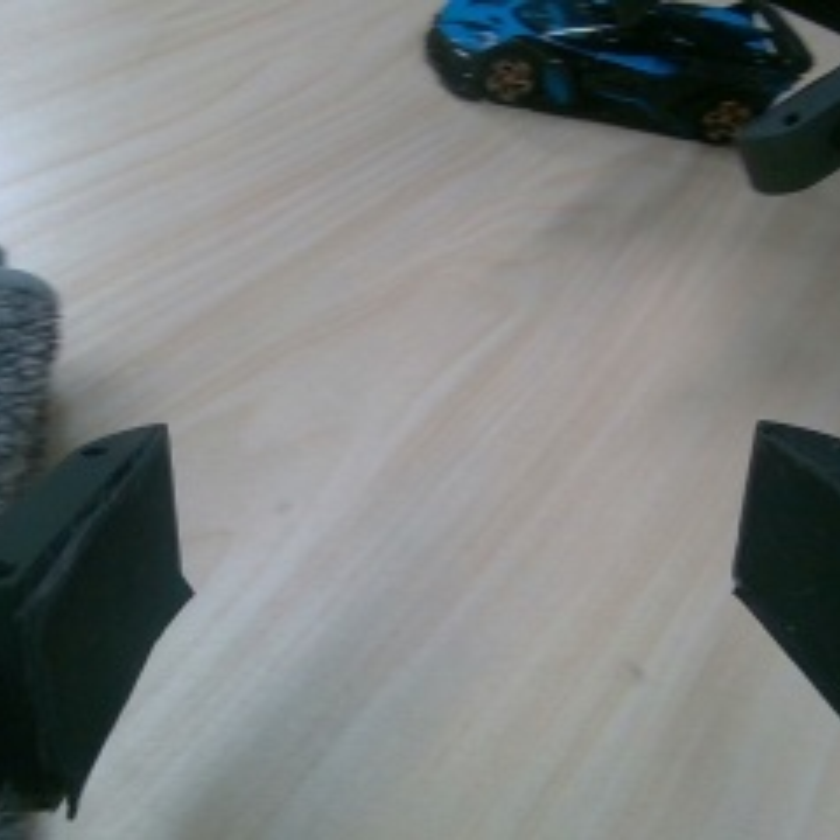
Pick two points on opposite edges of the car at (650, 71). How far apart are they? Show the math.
Real size: about 14.1 cm
Endpoints: (439, 71), (803, 71)
Size in the image = 803 - 439 = 364 px
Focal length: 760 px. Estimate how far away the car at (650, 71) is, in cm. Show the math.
Depth = focal length * real size / size in the image = 760 * 14.1 / 364 = 29.4 cm
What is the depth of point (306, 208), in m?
0.245
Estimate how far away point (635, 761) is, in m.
0.155
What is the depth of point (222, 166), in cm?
25.1
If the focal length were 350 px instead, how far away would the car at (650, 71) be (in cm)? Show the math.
Depth = focal length * real size / size in the image = 350 * 14.1 / 364 = 13.6 cm
